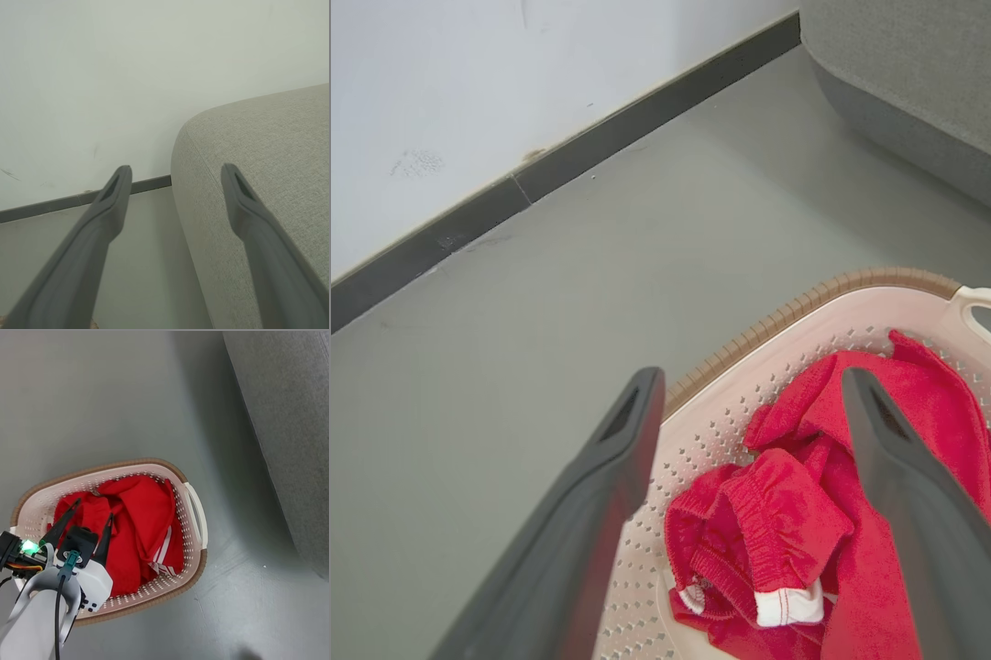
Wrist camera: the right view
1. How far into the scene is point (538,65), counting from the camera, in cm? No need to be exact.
53 cm
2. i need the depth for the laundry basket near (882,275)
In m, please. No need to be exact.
0.25 m
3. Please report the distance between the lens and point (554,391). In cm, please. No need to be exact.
47 cm
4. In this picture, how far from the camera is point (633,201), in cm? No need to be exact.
58 cm
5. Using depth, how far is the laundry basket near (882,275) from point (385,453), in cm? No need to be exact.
49 cm
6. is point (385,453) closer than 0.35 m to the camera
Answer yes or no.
no
